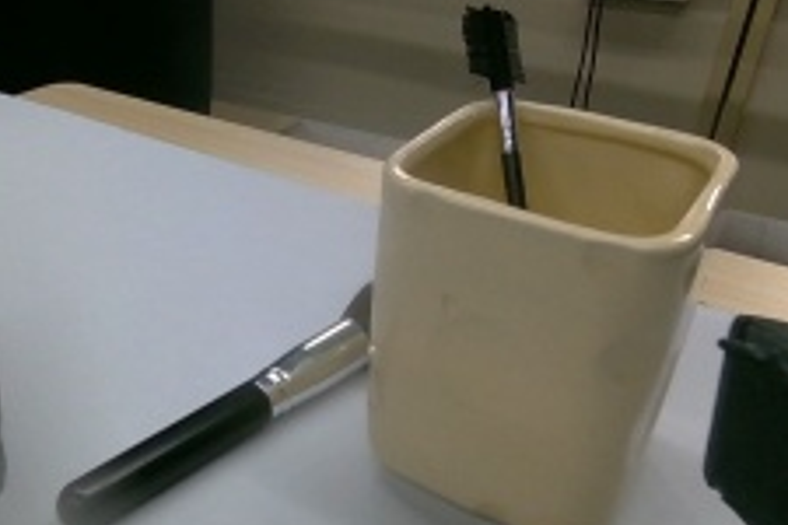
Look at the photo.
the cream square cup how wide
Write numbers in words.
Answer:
three inches
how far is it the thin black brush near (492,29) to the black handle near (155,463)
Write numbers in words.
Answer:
seven inches
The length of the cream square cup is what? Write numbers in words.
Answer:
five inches
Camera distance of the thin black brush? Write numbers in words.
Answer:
ten inches
